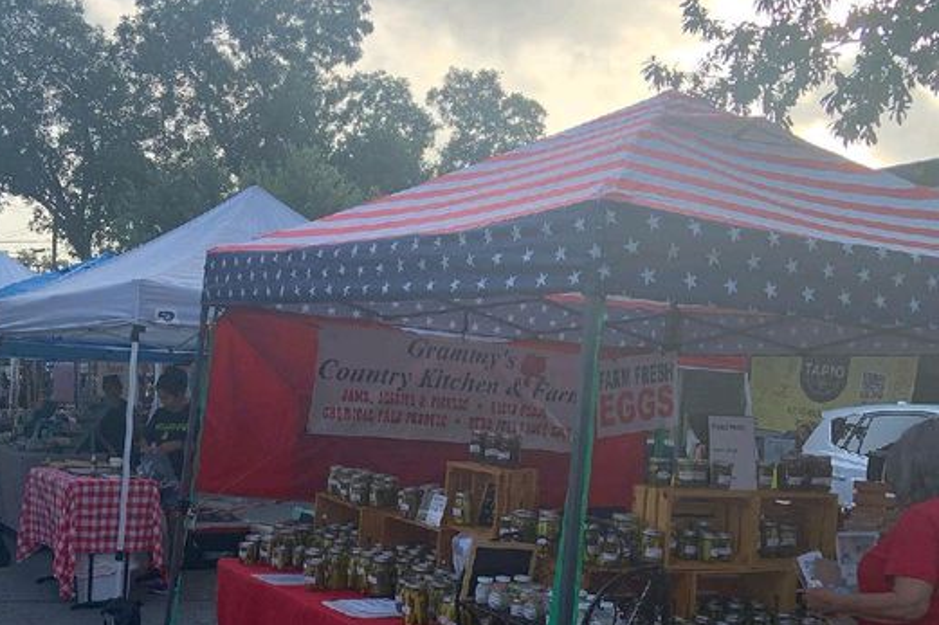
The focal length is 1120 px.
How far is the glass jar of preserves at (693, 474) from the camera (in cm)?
413.5
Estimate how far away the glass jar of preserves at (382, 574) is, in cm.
513.3
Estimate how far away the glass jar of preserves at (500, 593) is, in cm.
399.6
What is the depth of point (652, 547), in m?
4.055
